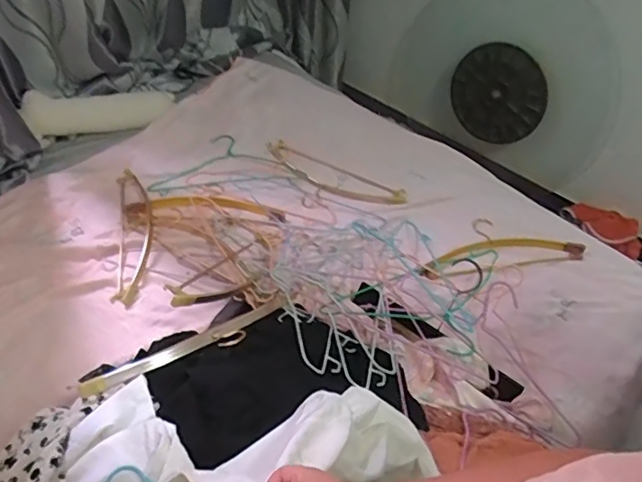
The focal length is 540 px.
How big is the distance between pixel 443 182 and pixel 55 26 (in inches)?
38.82

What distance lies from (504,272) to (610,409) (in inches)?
11.87

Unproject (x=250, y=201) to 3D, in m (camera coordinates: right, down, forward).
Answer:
(-0.156, -0.087, 1.193)

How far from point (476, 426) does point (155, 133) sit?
39.46 inches

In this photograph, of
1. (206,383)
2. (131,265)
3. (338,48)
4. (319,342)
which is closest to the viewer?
(206,383)

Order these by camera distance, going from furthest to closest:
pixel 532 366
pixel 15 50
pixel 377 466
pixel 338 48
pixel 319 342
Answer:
pixel 338 48 → pixel 15 50 → pixel 532 366 → pixel 319 342 → pixel 377 466

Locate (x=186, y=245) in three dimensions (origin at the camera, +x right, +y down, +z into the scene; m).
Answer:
(-0.287, 0.011, 1.149)

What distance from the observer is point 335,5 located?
174.5cm

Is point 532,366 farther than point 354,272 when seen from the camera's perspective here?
No

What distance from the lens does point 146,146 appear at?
4.361 ft

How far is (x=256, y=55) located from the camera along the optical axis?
62.50 inches

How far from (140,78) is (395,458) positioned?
1166 mm

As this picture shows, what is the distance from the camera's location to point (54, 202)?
120.3 cm

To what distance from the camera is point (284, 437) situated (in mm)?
681

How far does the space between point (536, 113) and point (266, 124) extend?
2.621 feet

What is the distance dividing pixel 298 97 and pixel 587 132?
79.1 cm

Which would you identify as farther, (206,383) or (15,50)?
(15,50)

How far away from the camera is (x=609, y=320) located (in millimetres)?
1054

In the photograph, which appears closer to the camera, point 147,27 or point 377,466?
point 377,466

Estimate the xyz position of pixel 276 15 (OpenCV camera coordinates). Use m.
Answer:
(-0.134, -0.676, 1.622)

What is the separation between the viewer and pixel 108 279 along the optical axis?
1.10 meters

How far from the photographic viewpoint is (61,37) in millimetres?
1293

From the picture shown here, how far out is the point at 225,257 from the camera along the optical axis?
1095mm
